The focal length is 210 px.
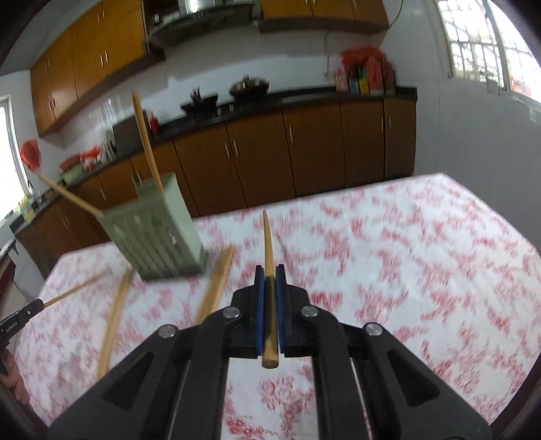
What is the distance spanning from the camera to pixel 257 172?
143.1cm

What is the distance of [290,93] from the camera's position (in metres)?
1.617

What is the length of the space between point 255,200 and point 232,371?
1414 mm

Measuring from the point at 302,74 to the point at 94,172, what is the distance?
1980mm

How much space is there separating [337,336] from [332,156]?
151.4cm

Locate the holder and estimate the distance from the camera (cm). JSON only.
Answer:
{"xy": [159, 226], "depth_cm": 24.4}

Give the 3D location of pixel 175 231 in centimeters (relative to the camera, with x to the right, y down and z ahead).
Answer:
(-12.3, 1.3, 25.0)

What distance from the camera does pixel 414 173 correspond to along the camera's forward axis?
1565mm

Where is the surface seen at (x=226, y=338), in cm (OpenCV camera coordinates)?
(-1.6, 4.4, 6.8)

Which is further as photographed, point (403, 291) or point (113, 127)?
point (113, 127)

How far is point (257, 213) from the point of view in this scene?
41.4cm

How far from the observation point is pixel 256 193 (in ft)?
4.983

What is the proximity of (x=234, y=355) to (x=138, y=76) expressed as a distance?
2.241 metres

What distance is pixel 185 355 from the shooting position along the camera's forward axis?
0.206 ft

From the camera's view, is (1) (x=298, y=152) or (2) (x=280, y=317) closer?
(2) (x=280, y=317)

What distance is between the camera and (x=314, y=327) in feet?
0.234

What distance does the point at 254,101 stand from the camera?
1387 mm
